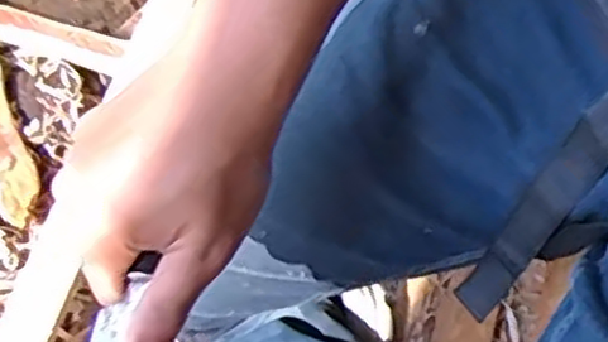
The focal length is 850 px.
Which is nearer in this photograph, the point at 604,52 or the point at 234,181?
the point at 234,181

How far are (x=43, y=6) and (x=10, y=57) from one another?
0.090 metres

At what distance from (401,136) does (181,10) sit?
2.565ft

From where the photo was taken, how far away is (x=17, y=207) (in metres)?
1.039

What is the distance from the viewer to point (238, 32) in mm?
334

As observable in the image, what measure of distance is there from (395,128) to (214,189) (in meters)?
0.133

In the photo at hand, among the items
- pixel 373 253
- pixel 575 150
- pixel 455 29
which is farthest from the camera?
pixel 373 253

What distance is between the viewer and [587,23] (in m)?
0.383

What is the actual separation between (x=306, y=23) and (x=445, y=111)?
0.356 ft

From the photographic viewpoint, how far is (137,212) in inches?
12.78

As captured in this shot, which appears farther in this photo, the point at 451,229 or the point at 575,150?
the point at 451,229

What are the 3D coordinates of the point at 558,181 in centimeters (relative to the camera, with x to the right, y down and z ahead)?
(11.8, 0.5, 38.7)

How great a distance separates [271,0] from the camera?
1.102 ft

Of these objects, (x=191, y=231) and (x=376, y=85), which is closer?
(x=191, y=231)

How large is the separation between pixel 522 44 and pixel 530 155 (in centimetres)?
5.4

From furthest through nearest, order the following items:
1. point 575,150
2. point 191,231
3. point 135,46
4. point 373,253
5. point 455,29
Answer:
point 135,46, point 373,253, point 455,29, point 575,150, point 191,231

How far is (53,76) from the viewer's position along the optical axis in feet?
3.664

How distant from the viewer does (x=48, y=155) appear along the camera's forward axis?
108.9cm

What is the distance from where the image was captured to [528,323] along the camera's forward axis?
602 millimetres

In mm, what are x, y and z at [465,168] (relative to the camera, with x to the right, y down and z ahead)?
(80, -1, 417)

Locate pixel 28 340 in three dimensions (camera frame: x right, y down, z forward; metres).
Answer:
(-0.295, 0.182, 0.933)

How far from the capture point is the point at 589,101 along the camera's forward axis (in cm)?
36.7

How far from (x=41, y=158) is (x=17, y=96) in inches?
3.49
